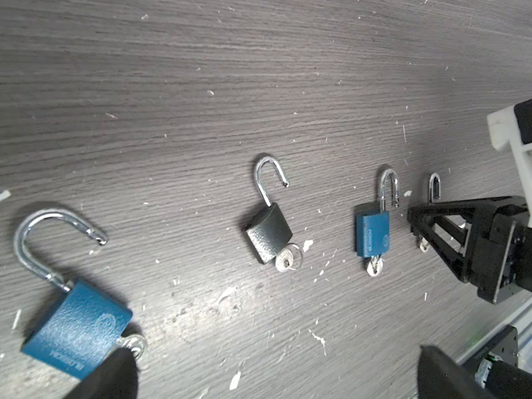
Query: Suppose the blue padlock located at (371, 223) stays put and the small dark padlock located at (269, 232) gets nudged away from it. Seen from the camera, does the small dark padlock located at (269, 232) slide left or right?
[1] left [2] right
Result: [1] left
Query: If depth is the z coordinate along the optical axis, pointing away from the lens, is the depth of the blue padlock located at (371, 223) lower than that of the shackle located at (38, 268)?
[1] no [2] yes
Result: [1] no
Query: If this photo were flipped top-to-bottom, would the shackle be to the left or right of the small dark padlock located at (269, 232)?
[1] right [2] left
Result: [2] left
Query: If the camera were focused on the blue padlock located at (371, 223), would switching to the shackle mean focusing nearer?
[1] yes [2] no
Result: [1] yes
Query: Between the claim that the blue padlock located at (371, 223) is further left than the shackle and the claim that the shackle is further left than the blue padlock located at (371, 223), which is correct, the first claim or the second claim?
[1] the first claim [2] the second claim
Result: [2] the second claim
